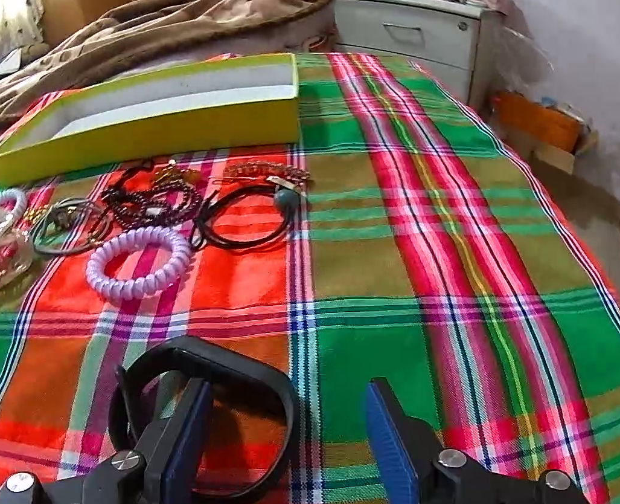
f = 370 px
Input: Which one is less deep in the scene, pixel column 72, row 314 or the purple coil at column 140, row 264?
Output: pixel column 72, row 314
Input: If I'm looking through this camera, how far away is the cloth at column 469, row 264? Use cm. Round it.
Output: 17
Input: Can you tell me which is farther away, pixel column 23, row 33 or pixel column 355, row 405?
Output: pixel column 23, row 33
Input: Taking depth into account, what's the distance between the cloth at column 469, row 264 and the purple coil at column 140, row 264? Use cm. Round it.
Output: 16
Input: What's the depth of pixel column 360, row 3 in this frame? Use cm. Round it.
Output: 81
Input: Tell me how far into the scene pixel column 8, row 220 sits, measured from the camera. Use cm. Round it.
Output: 15
